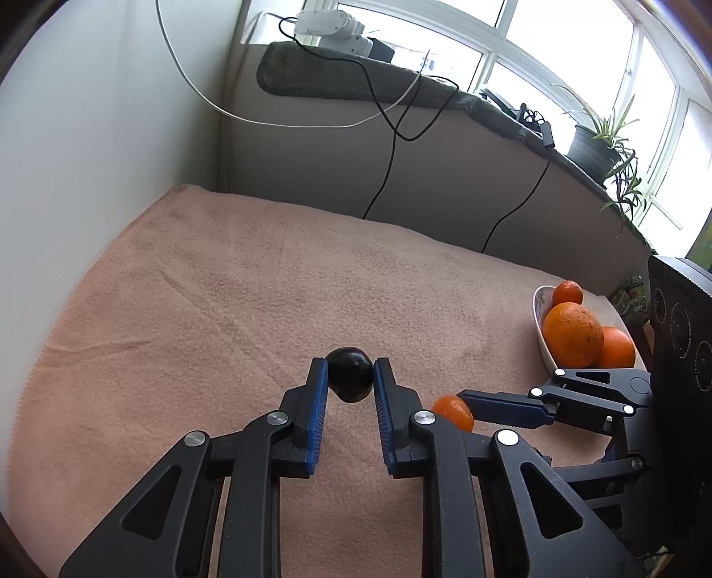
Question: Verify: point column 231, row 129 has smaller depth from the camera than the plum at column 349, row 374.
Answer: Nope

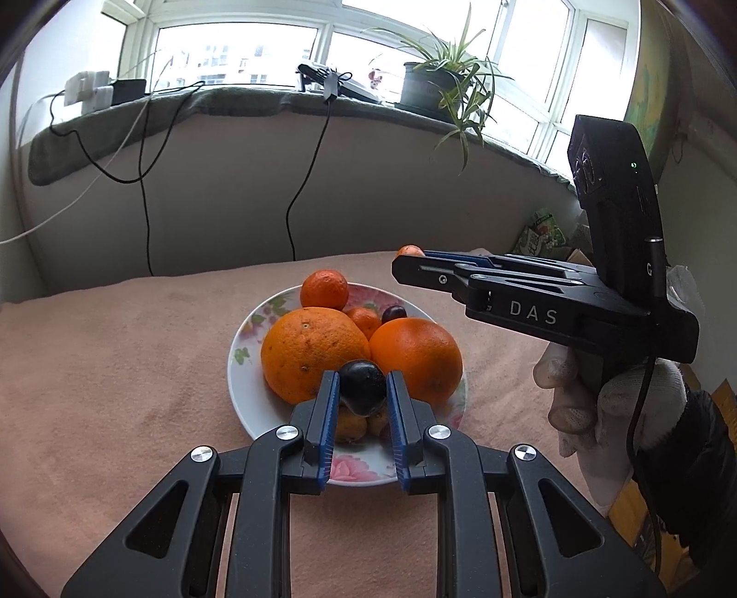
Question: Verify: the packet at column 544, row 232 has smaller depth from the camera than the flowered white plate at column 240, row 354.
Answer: Nope

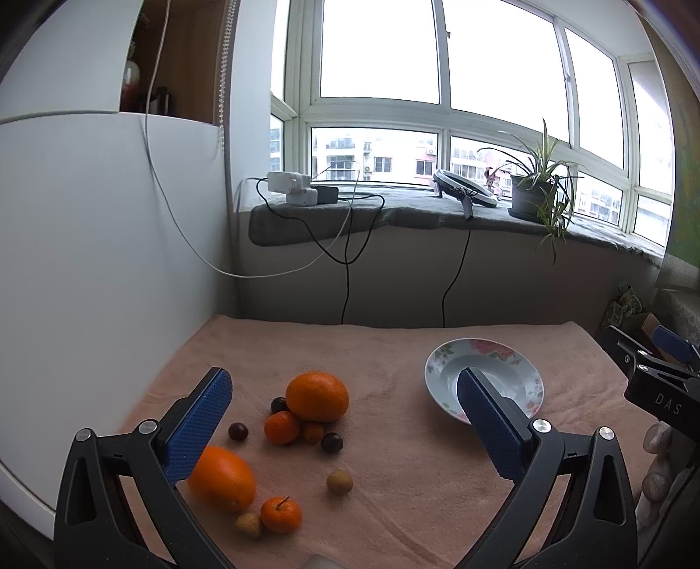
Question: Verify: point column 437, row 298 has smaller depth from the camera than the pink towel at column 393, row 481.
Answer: Nope

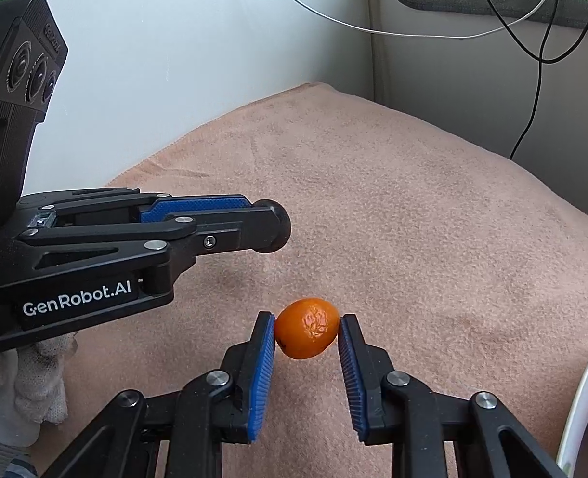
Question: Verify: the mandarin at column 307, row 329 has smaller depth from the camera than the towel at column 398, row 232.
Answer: Yep

